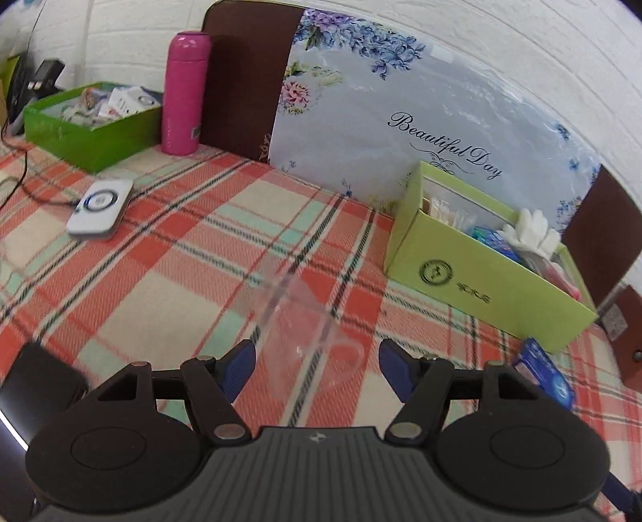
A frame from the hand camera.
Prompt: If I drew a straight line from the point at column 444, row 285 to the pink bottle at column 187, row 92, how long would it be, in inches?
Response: 16.7 in.

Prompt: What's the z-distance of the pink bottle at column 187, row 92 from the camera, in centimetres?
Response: 34.5 cm.

